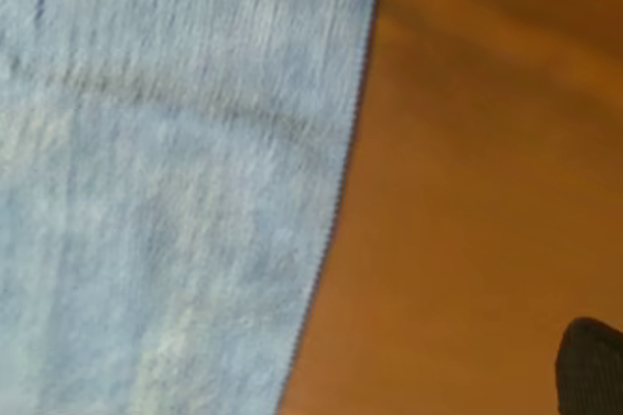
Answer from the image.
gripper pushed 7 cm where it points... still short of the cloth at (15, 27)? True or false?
true

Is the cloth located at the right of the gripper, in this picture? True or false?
false

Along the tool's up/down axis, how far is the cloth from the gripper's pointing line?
up: 1.4 cm

